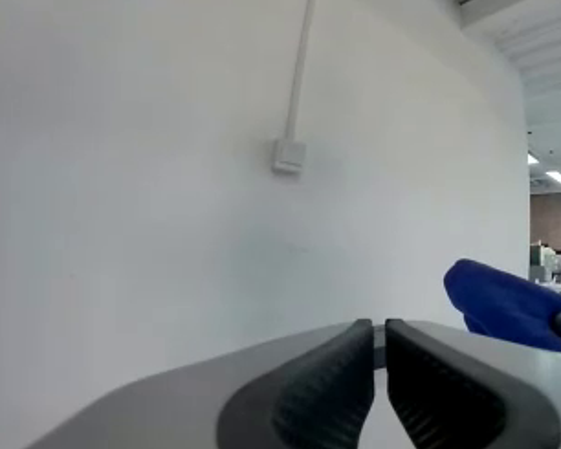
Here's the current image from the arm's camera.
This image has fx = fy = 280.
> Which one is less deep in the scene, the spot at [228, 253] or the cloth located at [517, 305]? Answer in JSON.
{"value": "cloth located at [517, 305]"}
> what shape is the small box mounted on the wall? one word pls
Square
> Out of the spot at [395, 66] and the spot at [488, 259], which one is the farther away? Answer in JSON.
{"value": "spot at [488, 259]"}
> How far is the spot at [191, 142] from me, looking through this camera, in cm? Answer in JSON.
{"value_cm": 71.6}
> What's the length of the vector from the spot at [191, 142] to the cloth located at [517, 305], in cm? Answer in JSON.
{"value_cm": 74.4}
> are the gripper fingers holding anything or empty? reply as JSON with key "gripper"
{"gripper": "empty"}
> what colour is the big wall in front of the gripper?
The wall is white.
